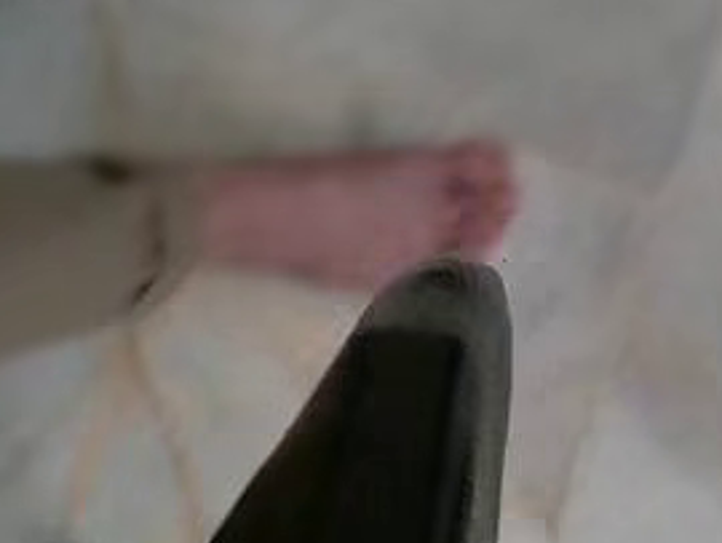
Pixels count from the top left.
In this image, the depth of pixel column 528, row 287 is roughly six hundred fifty-one millimetres.
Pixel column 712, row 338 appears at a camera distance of six hundred sixteen millimetres.
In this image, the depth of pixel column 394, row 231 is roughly six hundred forty-five millimetres.
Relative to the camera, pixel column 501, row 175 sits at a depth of six hundred forty-five millimetres.
